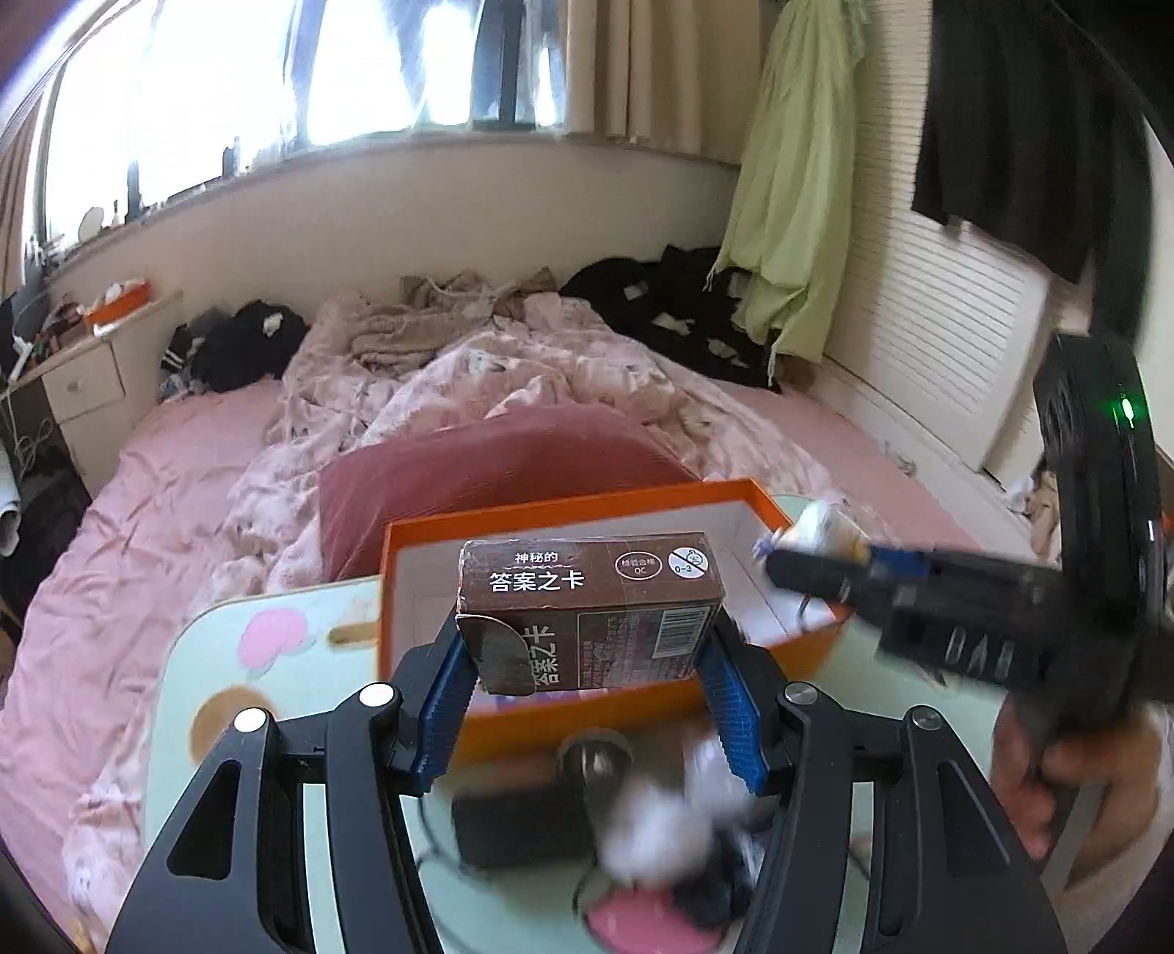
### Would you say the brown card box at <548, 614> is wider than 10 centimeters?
nope

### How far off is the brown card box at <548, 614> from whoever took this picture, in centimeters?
around 9.1 centimeters

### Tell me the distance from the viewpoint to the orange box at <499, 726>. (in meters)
around 0.163 meters

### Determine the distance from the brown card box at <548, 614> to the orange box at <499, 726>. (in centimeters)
around 10.3 centimeters

